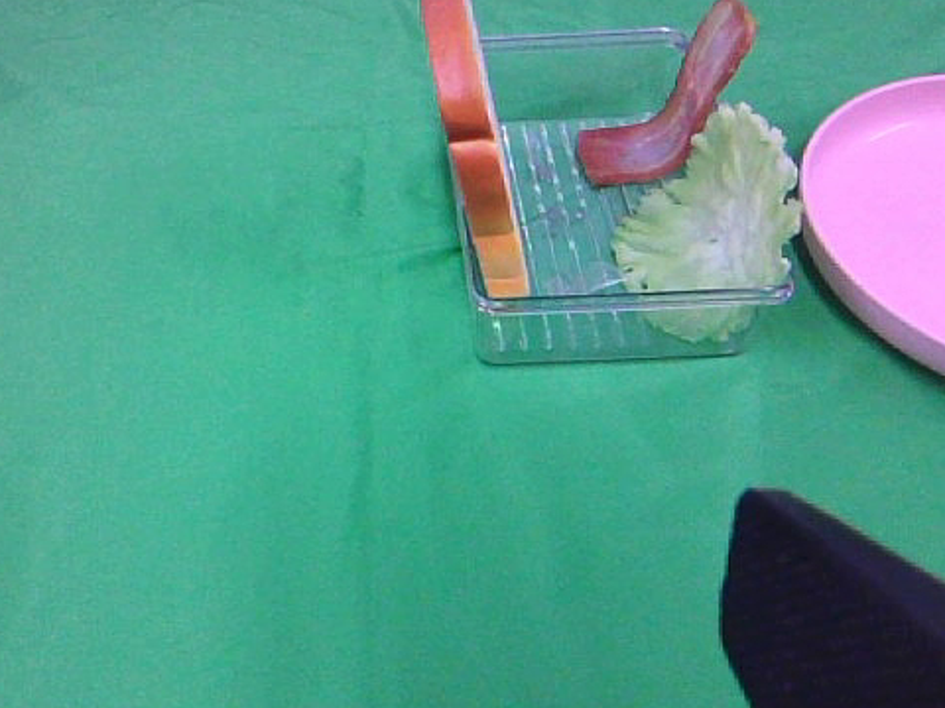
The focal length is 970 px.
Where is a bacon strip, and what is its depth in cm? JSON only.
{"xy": [670, 118], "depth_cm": 52.1}
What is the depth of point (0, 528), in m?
0.394
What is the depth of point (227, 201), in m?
0.516
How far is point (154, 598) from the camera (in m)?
0.373
